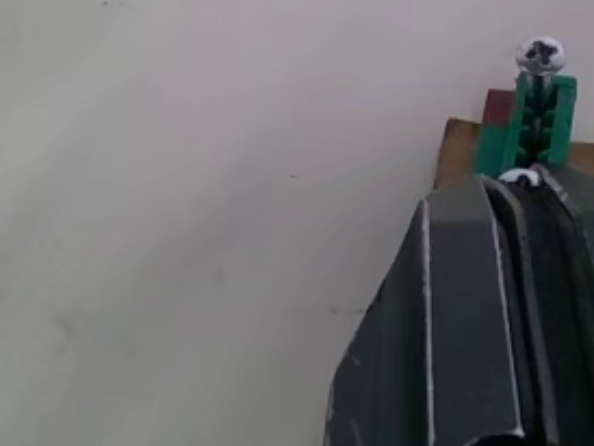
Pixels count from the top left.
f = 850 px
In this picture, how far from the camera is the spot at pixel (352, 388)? Roughly 6.7 centimeters from the viewpoint.
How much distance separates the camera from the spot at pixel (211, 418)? That's 10.9 centimeters.
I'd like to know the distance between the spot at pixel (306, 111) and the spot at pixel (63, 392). Approximately 5.3 centimeters.
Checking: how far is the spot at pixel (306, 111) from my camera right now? 13.2 centimeters from the camera.
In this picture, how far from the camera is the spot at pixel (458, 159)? Depth: 12.1 centimeters.
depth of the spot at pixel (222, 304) I'd estimate 11.8 centimeters.
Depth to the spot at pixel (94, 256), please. Maybe 12.5 centimeters.
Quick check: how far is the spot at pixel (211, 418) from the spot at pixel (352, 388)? approx 4.6 centimeters
